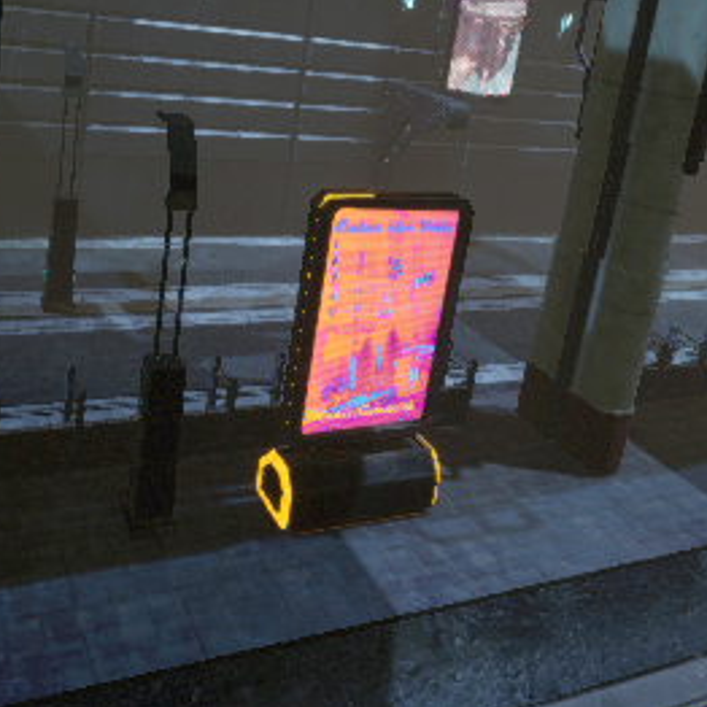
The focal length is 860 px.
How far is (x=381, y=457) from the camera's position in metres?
13.3

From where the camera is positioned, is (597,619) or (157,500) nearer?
(157,500)

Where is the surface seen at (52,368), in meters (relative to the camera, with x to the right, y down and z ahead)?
(-5.59, 0.16, 16.03)

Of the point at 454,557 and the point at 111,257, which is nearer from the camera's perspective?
the point at 454,557

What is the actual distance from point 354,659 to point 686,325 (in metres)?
15.9

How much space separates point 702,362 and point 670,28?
8.49 meters

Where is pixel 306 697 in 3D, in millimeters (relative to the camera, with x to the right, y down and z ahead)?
(-601, 3882, 11177)

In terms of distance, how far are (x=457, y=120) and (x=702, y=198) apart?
611 inches

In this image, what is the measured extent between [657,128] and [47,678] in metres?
11.3

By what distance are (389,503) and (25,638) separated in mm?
5324

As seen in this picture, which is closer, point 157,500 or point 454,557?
point 157,500

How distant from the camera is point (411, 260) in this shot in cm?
2536

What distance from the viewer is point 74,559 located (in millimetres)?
11661

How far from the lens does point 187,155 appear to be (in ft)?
34.2

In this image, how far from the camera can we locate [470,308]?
22442 millimetres

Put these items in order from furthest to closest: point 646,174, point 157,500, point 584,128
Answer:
point 584,128 > point 646,174 > point 157,500

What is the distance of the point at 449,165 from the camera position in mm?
26992

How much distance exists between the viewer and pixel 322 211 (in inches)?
438

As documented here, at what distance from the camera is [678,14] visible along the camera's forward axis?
42.3 feet

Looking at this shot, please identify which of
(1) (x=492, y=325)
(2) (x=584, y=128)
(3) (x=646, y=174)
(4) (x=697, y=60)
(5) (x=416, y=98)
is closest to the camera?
(4) (x=697, y=60)

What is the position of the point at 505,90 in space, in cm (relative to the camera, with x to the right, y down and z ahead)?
(486, -852, 2677)

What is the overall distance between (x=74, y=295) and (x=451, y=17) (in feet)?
44.6

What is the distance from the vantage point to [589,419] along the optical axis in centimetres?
1559
